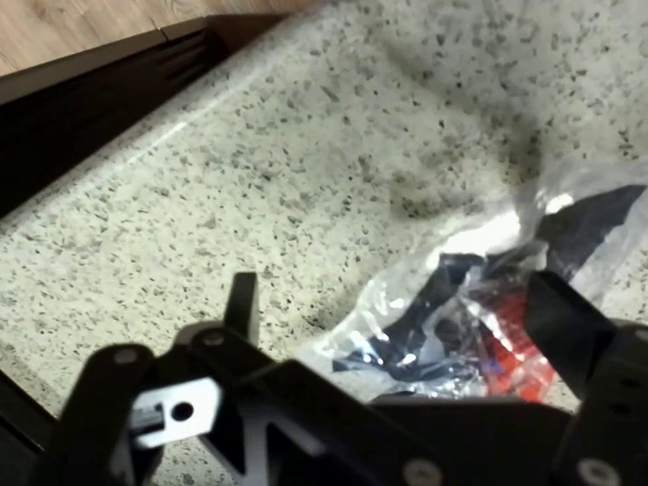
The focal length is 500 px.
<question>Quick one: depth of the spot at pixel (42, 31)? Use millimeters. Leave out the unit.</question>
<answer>1067</answer>
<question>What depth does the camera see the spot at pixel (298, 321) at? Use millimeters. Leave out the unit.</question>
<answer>274</answer>
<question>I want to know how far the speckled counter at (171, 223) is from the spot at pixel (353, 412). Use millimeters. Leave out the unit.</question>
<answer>187</answer>
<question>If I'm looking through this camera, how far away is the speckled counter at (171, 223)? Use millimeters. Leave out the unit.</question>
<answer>249</answer>
